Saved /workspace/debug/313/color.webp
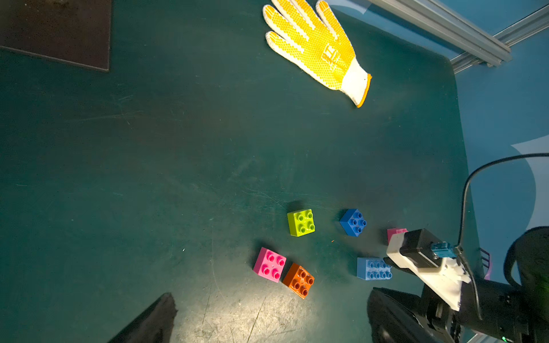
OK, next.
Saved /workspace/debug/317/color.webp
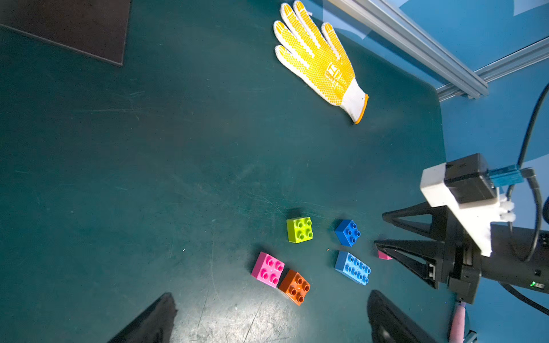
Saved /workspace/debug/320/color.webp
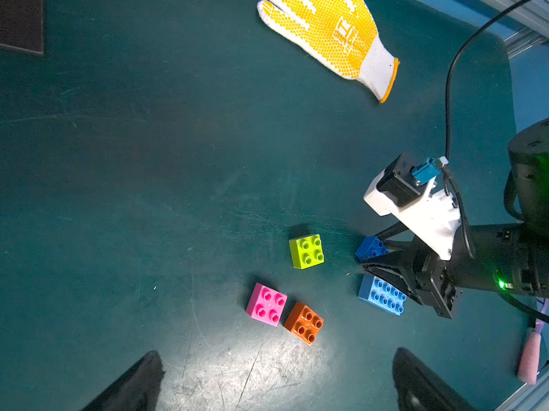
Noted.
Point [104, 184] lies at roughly 20.0 cm from the camera.
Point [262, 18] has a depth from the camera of 26.4 cm.
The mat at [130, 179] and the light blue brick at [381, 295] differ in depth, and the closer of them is the mat.
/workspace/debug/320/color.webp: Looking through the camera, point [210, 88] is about 24.1 cm away.
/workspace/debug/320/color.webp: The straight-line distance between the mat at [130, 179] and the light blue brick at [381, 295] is 30.9 cm.
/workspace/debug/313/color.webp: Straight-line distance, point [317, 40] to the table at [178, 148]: 27.6 cm.
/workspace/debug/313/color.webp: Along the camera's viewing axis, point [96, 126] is 19.5 cm out.
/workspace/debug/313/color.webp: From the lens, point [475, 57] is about 54.5 cm away.
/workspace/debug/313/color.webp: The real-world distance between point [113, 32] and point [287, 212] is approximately 28.5 cm.
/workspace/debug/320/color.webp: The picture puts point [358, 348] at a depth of 29.5 cm.
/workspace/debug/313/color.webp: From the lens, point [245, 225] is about 25.3 cm away.
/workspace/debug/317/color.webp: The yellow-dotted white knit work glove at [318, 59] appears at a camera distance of 33.3 cm.
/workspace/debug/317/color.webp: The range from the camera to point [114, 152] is 19.3 cm.
